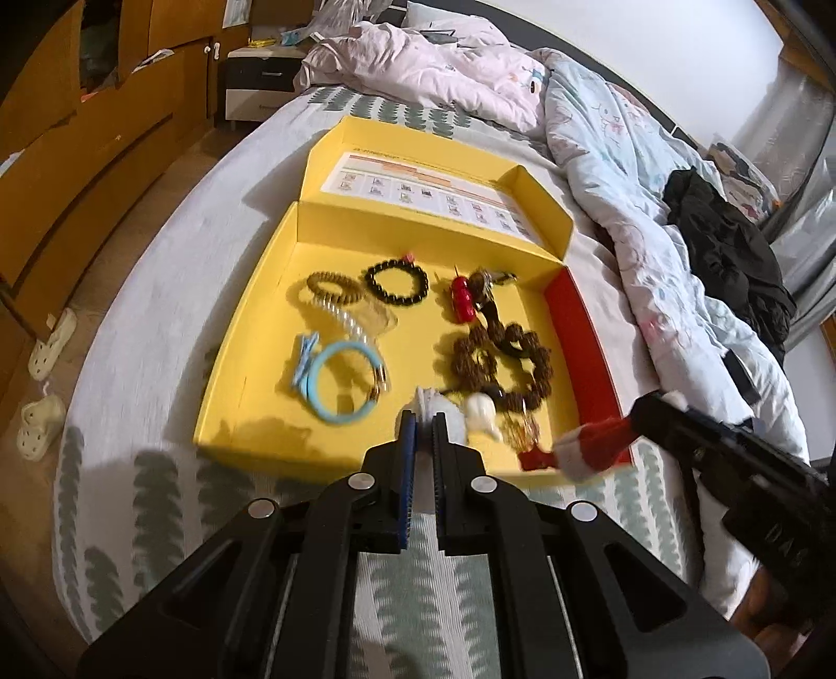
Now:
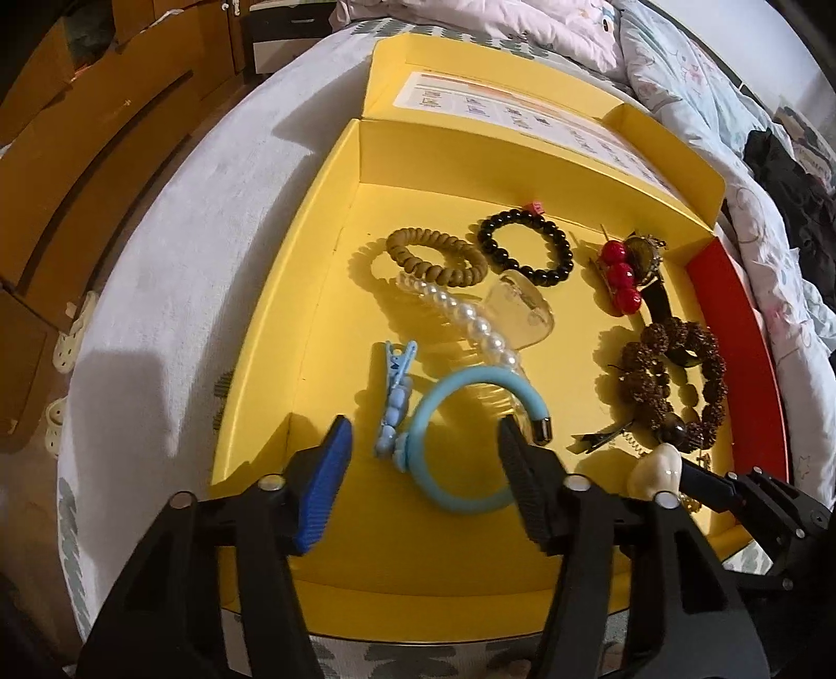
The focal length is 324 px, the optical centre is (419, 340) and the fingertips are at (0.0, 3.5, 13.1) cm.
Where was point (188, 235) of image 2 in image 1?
[185, 266]
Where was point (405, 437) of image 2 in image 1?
[306, 379]
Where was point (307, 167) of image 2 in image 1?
[264, 231]
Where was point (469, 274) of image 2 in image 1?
[355, 298]
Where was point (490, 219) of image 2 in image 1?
[374, 266]
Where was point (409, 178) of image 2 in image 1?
[327, 239]
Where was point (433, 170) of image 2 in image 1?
[343, 234]
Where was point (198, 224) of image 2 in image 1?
[192, 260]
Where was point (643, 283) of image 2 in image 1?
[482, 303]
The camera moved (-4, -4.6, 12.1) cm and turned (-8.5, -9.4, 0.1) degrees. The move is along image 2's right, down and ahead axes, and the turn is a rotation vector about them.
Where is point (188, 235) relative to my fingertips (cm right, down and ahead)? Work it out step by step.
Same point in image 1: (185, 266)
Lens distortion: too large to triangulate
Depth by eye ≈ 16.9 cm
Right of the camera ≈ -15.6 cm
Down from the camera ≈ -7.1 cm
From the fingertips = (right, down, depth) - fingertips = (-15.6, -7.1, 16.9) - (0.0, 3.5, 13.1) = (-15.6, -10.6, 3.8) cm
Would the fingertips close on that exact spot? no
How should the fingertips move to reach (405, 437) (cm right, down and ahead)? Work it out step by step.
Same point in image 1: (306, 379)
Lens distortion: small
Without the rotation = (306, 379) rotated by (8.5, 9.4, -0.1) degrees = (364, 330)
Disparity in y = 330 - 437 = -107 px
Pixels from centre = 330 - 340 = -10 px
Depth = (focal length × move down - pixels from centre × move ahead) / disparity = (324 × (-4.6) - (-10) × 12.1) / (-107) = (-1490.4 - (-121)) / (-107) = -1369.4 / (-107) = 12.8 cm
Right of the camera ≈ -0.6 cm
Down from the camera ≈ 4.0 cm
From the fingertips = (right, down, depth) - fingertips = (-0.6, 4.0, 12.8) - (0.0, 3.5, 13.1) = (-0.6, 0.5, -0.3) cm
Would the fingertips close on that exact spot? yes
